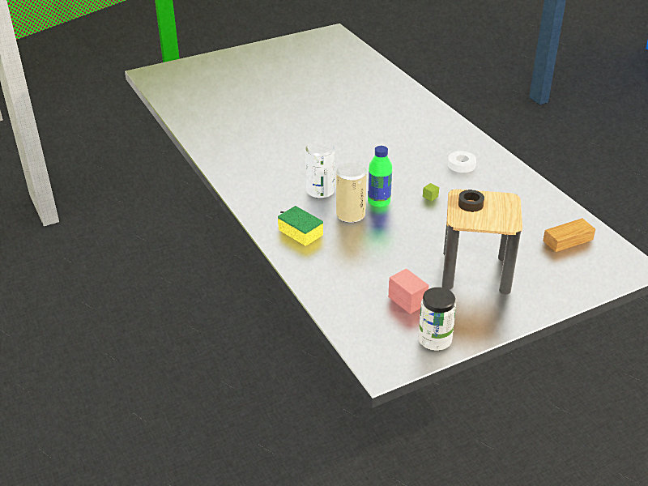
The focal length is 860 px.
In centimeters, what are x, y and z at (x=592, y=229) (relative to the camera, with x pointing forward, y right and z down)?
(186.1, 57.9, -2.9)

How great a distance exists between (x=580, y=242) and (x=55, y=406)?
1608 mm

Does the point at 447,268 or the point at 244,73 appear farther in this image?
the point at 244,73

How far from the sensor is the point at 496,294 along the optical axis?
174.2cm

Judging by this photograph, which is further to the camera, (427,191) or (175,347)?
(175,347)

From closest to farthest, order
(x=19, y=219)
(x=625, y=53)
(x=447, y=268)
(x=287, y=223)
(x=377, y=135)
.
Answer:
(x=447, y=268) < (x=287, y=223) < (x=377, y=135) < (x=19, y=219) < (x=625, y=53)

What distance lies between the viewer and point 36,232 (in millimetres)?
3267

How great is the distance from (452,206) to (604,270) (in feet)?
1.202

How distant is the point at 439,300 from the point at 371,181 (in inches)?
18.64

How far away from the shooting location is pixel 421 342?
1.618m

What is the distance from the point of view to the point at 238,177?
6.837ft

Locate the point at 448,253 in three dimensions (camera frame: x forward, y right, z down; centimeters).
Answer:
(170.1, 24.5, 2.2)

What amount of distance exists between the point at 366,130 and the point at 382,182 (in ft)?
1.163

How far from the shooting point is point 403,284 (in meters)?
1.689

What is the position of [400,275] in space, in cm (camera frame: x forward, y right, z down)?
(171.0, 15.2, 6.5)

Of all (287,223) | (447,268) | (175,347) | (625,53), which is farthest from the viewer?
(625,53)

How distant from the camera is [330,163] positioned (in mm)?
1962

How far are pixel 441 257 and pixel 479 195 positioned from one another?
0.616 ft

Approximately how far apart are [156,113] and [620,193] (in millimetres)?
1985

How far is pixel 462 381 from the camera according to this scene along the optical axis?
2.650 meters

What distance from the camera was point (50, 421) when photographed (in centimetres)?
253.3

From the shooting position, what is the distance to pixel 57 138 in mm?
3807
